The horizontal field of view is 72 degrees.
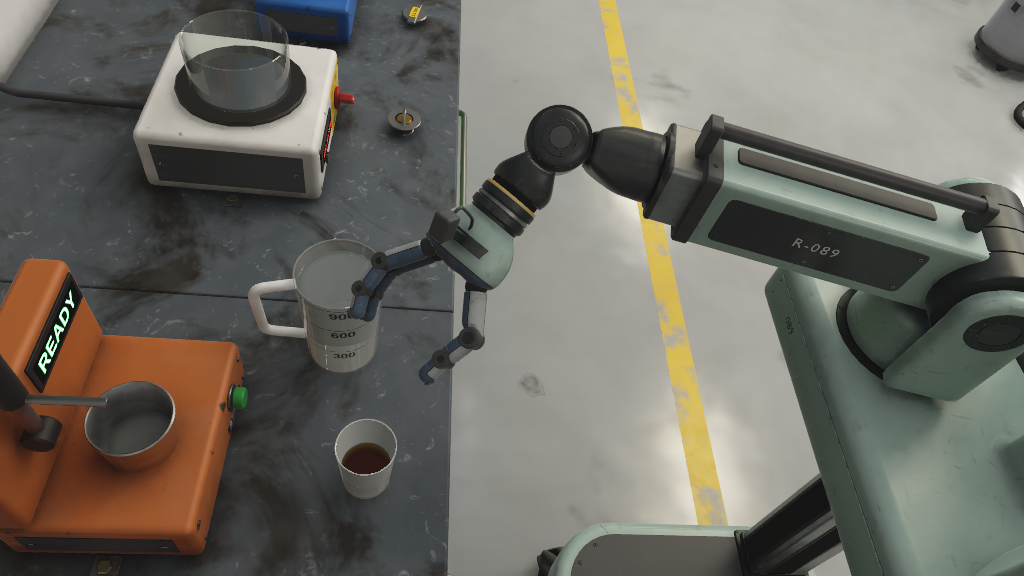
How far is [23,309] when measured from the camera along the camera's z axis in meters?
0.64

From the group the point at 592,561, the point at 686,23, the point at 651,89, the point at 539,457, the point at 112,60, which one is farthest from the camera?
the point at 686,23

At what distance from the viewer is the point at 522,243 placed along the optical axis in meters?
2.24

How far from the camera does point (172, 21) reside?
1244 mm

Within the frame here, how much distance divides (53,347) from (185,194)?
1.312 feet

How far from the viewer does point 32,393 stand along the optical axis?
0.64 metres

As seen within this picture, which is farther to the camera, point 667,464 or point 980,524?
point 667,464

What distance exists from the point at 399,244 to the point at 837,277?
582 millimetres

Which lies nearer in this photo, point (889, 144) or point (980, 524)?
point (980, 524)

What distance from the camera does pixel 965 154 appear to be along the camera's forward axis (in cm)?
293.0

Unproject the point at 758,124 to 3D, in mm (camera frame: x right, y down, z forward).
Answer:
(982, -651, 2828)

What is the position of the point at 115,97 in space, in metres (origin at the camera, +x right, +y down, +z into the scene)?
(-0.619, -0.298, 1.109)

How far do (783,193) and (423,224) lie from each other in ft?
1.83

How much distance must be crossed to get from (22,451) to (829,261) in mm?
757

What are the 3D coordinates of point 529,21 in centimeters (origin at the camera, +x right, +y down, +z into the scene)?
(7.4, -113.2, 301.7)

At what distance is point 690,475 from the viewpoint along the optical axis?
1.85 m

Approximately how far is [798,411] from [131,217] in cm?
175.8

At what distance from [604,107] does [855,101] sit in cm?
115.9

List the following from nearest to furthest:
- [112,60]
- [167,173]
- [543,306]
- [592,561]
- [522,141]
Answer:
[167,173], [112,60], [592,561], [543,306], [522,141]

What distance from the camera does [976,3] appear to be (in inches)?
149.76

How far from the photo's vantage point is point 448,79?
4.161 feet

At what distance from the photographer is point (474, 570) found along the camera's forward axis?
1.62 m
